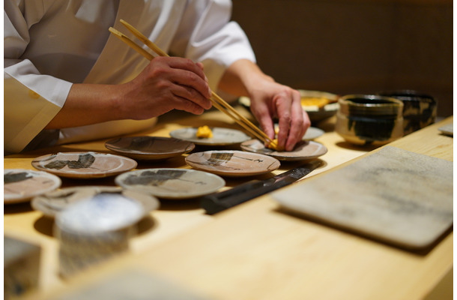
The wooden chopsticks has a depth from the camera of 4 feet.
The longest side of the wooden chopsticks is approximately 1 foot.
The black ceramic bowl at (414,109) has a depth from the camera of 5 feet.
